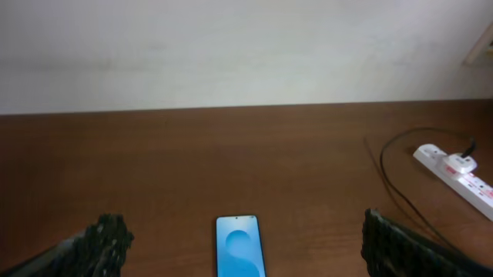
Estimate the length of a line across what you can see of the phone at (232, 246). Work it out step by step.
Real size: about 7.2 cm
Endpoints: (216, 247), (260, 246)
Size in pixels = sqrt((260 - 216)^2 + (247 - 246)^2) = 44 px
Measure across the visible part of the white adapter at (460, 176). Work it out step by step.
Real size: about 7.2 cm
Endpoints: (452, 187), (474, 160)
Size in pixels = sqrt((474 - 452)^2 + (187 - 160)^2) = 35 px
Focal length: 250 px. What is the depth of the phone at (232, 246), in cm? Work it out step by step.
Distance = focal length * real size / size in pixels = 250 * 7.2 / 44 = 40.9 cm
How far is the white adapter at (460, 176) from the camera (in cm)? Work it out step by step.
Distance = focal length * real size / size in pixels = 250 * 7.2 / 35 = 51.4 cm
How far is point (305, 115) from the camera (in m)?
0.696
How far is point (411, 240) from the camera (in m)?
0.070
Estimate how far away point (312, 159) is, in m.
0.575
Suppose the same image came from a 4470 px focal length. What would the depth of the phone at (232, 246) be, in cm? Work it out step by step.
Distance = focal length * real size / size in pixels = 4470 * 7.2 / 44 = 731.5 cm
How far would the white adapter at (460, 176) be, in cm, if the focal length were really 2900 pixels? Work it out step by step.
Distance = focal length * real size / size in pixels = 2900 * 7.2 / 35 = 596.6 cm
